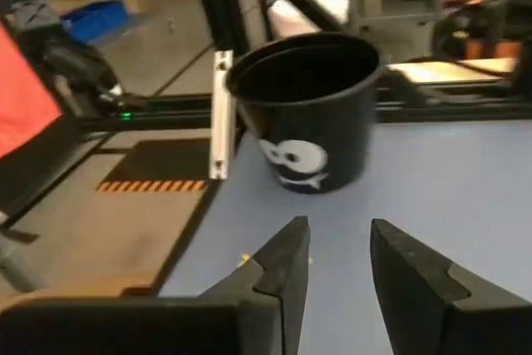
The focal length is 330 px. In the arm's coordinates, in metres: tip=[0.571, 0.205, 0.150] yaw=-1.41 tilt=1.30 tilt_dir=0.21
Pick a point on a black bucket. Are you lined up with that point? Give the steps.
Black bucket: at (309, 110)
Spot straight below the gripper: below the picture
Offset right in the picture ≈ -0.019 m
Offset up in the picture ≈ 0.161 m
Picture right, in the arm's axes = (cos(yaw), sin(yaw)) = (cos(-1.41), sin(-1.41)) = (0.160, -0.987)
Picture up, in the arm's axes = (-sin(yaw), cos(yaw)) = (0.987, 0.160)
Move = offset right × picture right + offset up × picture up = -0.019 × (0.160, -0.987) + 0.161 × (0.987, 0.160) = (0.156, 0.045) m
Target = tip + move = (0.571, 0.205) + (0.156, 0.045) = (0.727, 0.250) m
Distance to move = √(0.156² + 0.045²) = 0.162 m
Lined up (within 0.02 m)? 0.162 ≥ 0.02, so no
